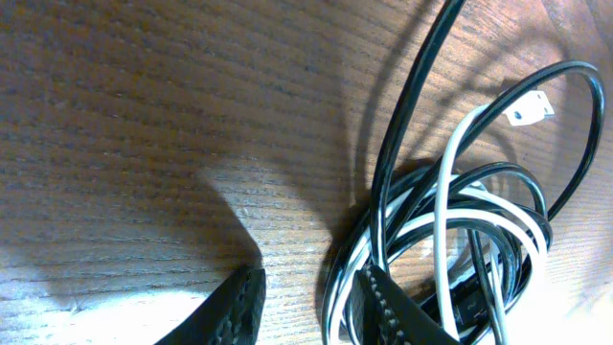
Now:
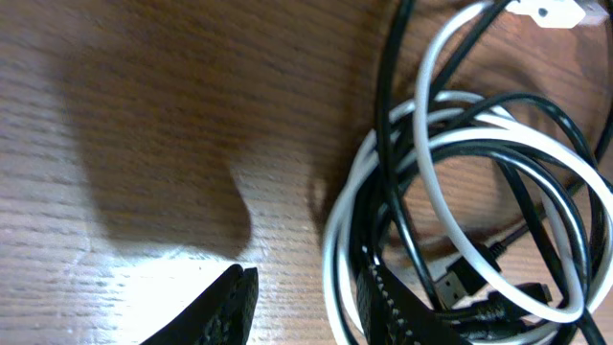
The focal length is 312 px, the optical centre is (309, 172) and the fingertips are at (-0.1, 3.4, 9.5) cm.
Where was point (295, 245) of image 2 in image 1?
[299, 268]
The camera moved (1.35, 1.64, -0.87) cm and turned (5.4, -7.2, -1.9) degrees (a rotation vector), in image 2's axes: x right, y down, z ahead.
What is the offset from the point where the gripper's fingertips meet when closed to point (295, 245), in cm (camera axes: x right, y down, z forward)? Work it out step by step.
Same point in image 1: (299, 268)
Lens distortion: small
Corrected for the turn = (299, 268) rotated by (-5.4, 7.2, 1.9) degrees = (335, 302)
Shift in y = 302 - 245 = 57 px
Pixels from centre = 302 - 172 = 130 px
Depth = (focal length × move down - pixels from centre × move ahead) / shift = (312 × 1.64 - 130 × (-0.87)) / 57 = (511.68 - (-113.1)) / 57 = 624.78 / 57 = 11.0 cm
Right of the camera = (x - centre x) × depth / focal length = (295 - 309) × 11.0 / 312 = -0.5 cm
Down from the camera = (y - centre y) × depth / focal length = (245 - 172) × 11.0 / 312 = 2.6 cm
Offset = (right, down, depth) - fingertips = (-0.5, 2.6, 11.0) - (-0.1, 3.4, 9.5) = (-0.4, -0.8, 1.5) cm
Would the fingertips close on that exact spot? no
